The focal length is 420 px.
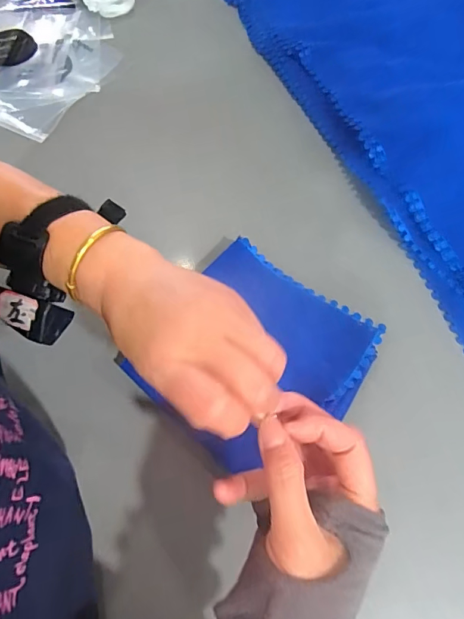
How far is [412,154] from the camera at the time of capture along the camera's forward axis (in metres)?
0.493

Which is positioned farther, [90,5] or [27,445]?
[90,5]

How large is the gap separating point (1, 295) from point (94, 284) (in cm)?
8.5

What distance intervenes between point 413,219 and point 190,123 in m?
0.353

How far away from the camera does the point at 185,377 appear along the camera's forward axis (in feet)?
0.734

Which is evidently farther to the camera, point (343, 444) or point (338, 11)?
point (338, 11)

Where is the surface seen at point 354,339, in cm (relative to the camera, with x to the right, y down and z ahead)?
(12.2, 2.4, 43.9)

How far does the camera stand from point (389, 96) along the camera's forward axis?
20.47 inches

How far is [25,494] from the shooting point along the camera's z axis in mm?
296

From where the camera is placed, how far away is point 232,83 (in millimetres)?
593

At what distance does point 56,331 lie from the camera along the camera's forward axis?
33.0 centimetres

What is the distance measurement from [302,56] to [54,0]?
1.438 feet

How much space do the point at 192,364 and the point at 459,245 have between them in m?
0.378

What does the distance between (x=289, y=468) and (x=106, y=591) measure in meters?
0.226

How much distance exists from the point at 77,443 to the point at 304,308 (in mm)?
253

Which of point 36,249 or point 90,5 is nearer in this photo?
point 36,249

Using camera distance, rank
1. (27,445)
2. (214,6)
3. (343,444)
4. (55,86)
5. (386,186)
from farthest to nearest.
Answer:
(214,6) > (55,86) > (386,186) > (27,445) > (343,444)

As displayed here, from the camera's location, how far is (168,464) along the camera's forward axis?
418 mm

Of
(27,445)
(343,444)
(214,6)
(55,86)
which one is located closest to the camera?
(343,444)

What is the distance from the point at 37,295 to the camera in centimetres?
32.2

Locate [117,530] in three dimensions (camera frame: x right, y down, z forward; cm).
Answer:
(-9.5, 17.2, 39.7)

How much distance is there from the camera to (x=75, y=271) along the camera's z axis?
296 mm

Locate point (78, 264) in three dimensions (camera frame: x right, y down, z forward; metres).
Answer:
(-0.107, -0.034, 0.294)
